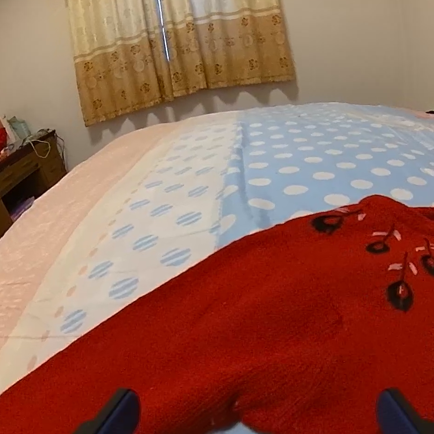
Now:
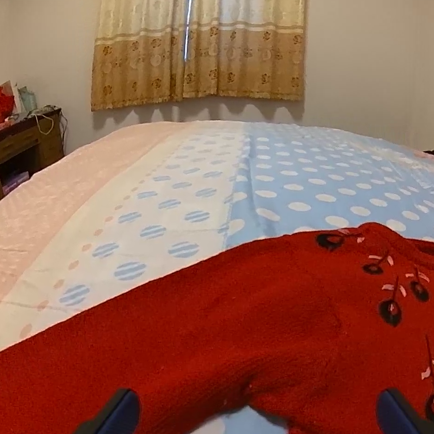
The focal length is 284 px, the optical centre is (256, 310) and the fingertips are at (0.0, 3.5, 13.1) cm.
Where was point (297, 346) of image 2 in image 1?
[292, 351]
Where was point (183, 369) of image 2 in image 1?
[173, 387]
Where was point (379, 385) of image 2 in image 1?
[388, 384]
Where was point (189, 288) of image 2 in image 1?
[181, 297]
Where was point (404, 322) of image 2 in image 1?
[416, 306]
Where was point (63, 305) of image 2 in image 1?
[63, 333]
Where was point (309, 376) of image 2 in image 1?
[304, 385]
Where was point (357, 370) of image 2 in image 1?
[361, 370]
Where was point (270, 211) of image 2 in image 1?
[264, 200]
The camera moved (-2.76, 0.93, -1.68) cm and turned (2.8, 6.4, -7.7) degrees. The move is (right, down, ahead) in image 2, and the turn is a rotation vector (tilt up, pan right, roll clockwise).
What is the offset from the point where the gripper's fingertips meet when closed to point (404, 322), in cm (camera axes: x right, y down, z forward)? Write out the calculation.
Same point in image 1: (416, 306)
Lens distortion: significant, but it mostly cancels in the depth
With the camera's turn undone = (416, 306) rotated by (-2.8, -6.4, 7.7) degrees = (375, 338)
Disparity in x = 375 - 404 = -29 px
Pixels from centre = 375 - 256 = 119 px
Depth = (focal length × move right - pixels from centre × move ahead) / disparity = (284 × (-2.76) - 119 × (-1.68)) / (-29) = (-783.84 - (-199.92)) / (-29) = -583.92 / (-29) = 20.1 cm
Right of the camera ≈ 11.6 cm
Down from the camera ≈ 1.0 cm
From the fingertips = (right, down, depth) - fingertips = (11.6, 1.0, 20.1) - (0.0, 3.5, 13.1) = (11.6, -2.5, 7.0) cm
Would the fingertips close on that exact spot? no
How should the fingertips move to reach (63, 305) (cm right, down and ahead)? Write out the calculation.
Same point in image 1: (63, 333)
Lens distortion: too large to triangulate
Estimated depth ≈ 20.4 cm
Right of the camera ≈ -16.6 cm
Down from the camera ≈ -0.4 cm
From the fingertips = (right, down, depth) - fingertips = (-16.6, -0.4, 20.4) - (0.0, 3.5, 13.1) = (-16.6, -3.9, 7.3) cm
Would the fingertips close on that exact spot? no
